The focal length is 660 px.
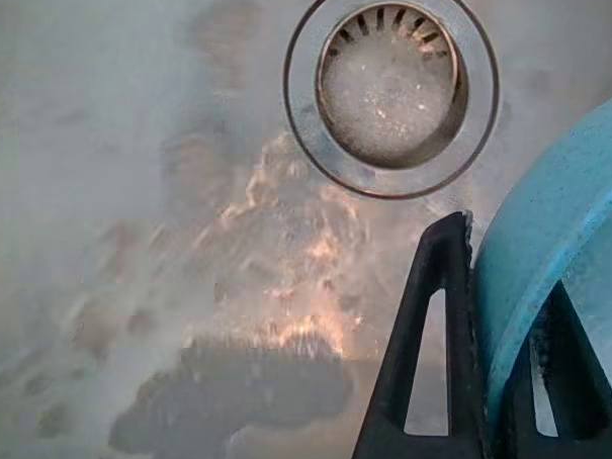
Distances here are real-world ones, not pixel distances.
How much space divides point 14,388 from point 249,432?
113mm

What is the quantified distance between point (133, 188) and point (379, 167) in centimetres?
12.2

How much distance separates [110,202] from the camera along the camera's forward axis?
1.075ft

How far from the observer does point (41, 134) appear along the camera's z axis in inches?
12.57

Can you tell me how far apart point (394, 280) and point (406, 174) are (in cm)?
5.8

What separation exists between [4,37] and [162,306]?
0.448ft

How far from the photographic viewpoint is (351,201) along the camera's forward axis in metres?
0.347

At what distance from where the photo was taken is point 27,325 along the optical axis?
1.075 feet

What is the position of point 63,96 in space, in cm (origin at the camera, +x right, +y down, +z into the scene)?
(-10.6, -5.9, 31.9)

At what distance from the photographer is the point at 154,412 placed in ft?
1.124

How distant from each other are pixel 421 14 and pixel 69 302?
22.4cm

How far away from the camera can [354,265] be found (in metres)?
0.352

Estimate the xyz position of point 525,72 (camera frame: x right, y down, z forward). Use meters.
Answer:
(0.121, -0.087, 0.353)

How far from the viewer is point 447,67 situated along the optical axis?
1.137 feet

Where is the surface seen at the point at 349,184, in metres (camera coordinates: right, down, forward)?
(0.024, -0.023, 0.347)

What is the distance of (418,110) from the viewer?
34.7cm

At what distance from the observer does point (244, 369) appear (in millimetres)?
348

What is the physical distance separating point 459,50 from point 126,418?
25.5 cm
